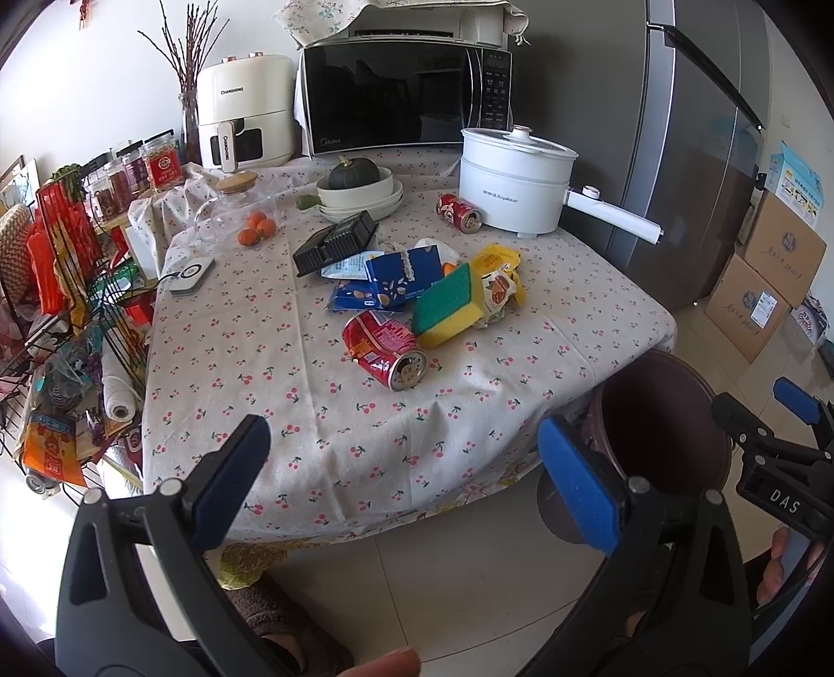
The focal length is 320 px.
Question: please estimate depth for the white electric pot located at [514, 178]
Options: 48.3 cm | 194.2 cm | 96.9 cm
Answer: 48.3 cm

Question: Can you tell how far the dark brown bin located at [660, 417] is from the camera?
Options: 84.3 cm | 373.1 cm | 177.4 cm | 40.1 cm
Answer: 40.1 cm

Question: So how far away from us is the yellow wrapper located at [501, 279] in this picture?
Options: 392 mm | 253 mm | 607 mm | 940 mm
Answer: 392 mm

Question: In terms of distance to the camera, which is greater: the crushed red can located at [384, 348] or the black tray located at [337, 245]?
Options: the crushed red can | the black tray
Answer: the black tray

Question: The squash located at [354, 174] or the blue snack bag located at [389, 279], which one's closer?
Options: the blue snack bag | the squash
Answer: the blue snack bag

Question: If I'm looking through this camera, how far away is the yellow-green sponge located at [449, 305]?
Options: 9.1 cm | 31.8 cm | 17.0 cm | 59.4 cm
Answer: 31.8 cm

